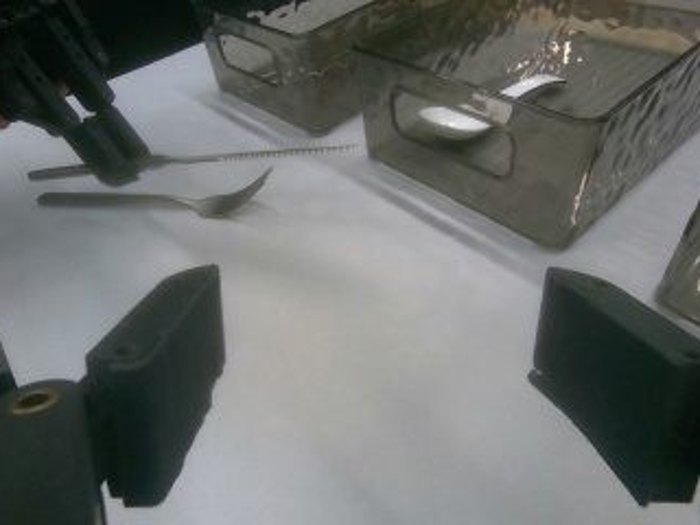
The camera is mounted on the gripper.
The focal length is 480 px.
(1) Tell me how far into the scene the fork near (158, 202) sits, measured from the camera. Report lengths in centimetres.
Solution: Close to 32.4 centimetres.
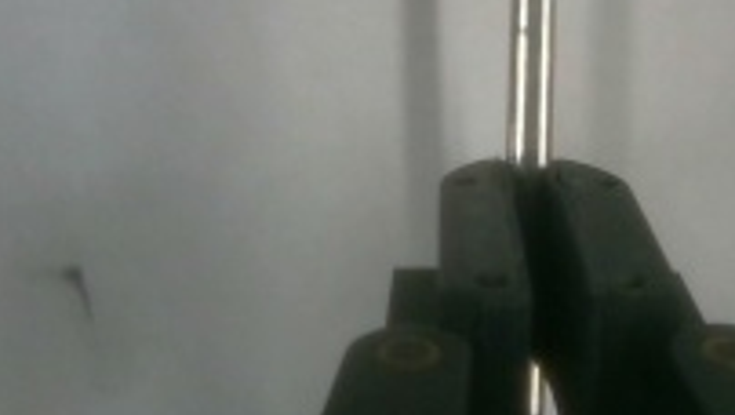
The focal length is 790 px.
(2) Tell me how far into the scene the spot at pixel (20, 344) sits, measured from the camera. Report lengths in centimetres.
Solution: Close to 14.5 centimetres.
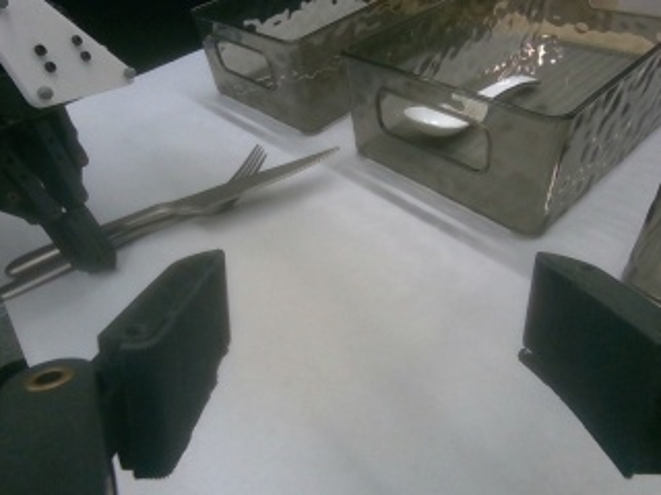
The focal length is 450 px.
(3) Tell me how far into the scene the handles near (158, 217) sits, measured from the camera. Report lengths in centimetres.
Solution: Close to 31.0 centimetres.
